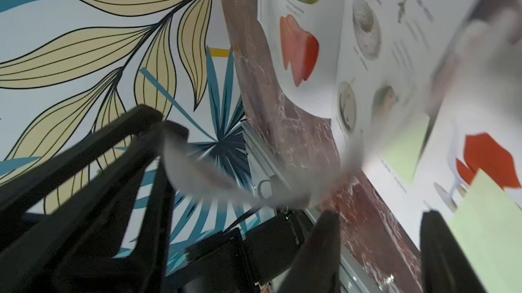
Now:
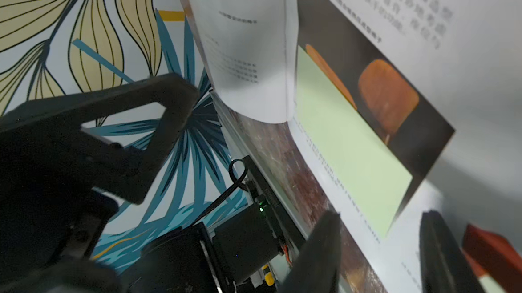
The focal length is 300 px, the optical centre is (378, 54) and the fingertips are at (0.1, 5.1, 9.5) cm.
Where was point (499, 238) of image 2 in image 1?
[483, 136]
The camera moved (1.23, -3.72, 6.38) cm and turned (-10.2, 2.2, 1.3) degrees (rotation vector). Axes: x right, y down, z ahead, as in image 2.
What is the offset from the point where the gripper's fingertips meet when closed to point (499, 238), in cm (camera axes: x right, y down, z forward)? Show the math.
Match in image 1: (483, 136)
Lens distortion: small
With the camera's turn undone = (483, 136) rotated by (10.2, -2.2, -1.3) degrees = (468, 78)
Parallax in y = 78 − 238 = -160 px
Pixels from centre = 78 − 54 = 24 px
Depth = (focal length × move down − pixels from centre × move ahead) ÷ parallax = (300 × (-3.72) − 24 × 6.38) ÷ (-160) = (-1116 − 153.12) ÷ (-160) = -1269.12 ÷ (-160) = 7.9 cm
Right of the camera ≈ 3.2 cm
Down from the camera ≈ 4.6 cm
Offset = (right, down, depth) − fingertips = (3.2, 4.6, 7.9) − (0.1, 5.1, 9.5) = (3.1, -0.5, -1.6) cm
If I closed now, would that point be between the fingertips? maybe
